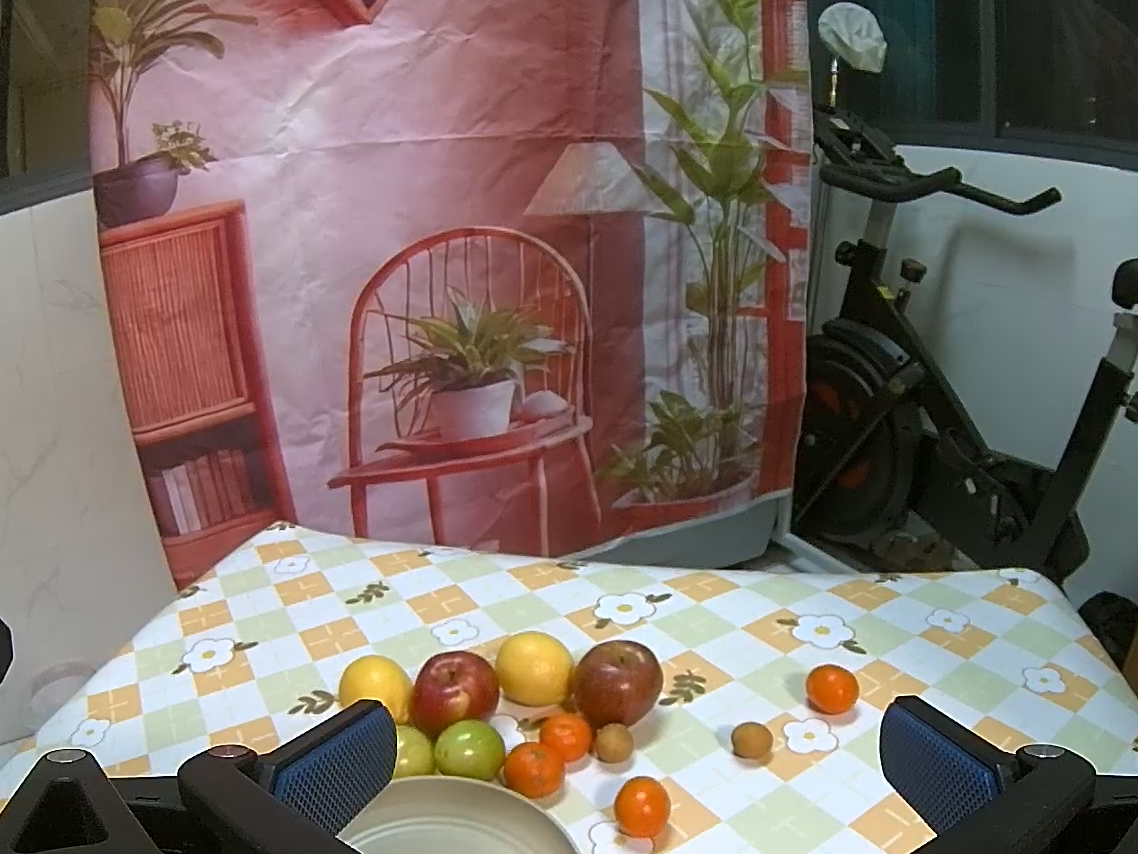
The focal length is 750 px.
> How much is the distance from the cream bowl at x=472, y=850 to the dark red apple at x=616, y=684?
Just about 15.4 centimetres.
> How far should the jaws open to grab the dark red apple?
It measures about 6.2 centimetres.
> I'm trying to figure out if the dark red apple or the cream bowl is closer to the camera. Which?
The cream bowl is closest.
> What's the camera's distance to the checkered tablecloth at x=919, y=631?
About 63.8 centimetres.
